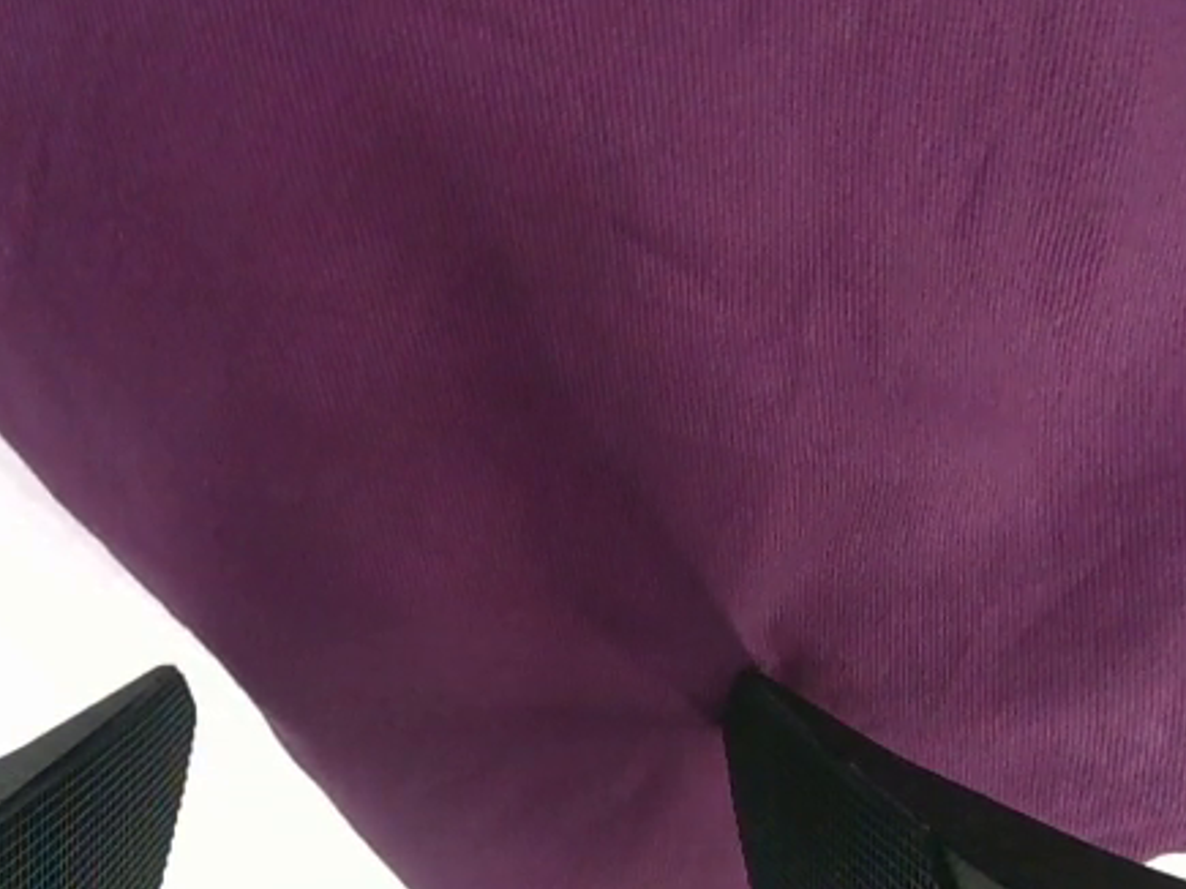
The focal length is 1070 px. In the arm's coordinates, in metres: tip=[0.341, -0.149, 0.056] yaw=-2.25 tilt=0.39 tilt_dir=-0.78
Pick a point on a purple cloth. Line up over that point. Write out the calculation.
Purple cloth: at (552, 312)
Spot straight below the gripper: (456, 688)
Offset right in the picture ≈ 0.011 m
Offset up in the picture ≈ 0.054 m
Picture right, in the arm's axes = (cos(yaw), sin(yaw)) = (cos(-2.25), sin(-2.25)) = (-0.628, -0.778)
Picture up, in the arm's axes = (-sin(yaw), cos(yaw)) = (0.778, -0.628)
Move = offset right × picture right + offset up × picture up = 0.011 × (-0.628, -0.778) + 0.054 × (0.778, -0.628) = (0.035, -0.042) m
New position = tip + move = (0.341, -0.149) + (0.035, -0.042) = (0.376, -0.191) m
Length of the move = √(0.035² + (-0.042)²) = 0.055 m
Lined up before the move (within 0.02 m)? 0.055 ≥ 0.02, so no
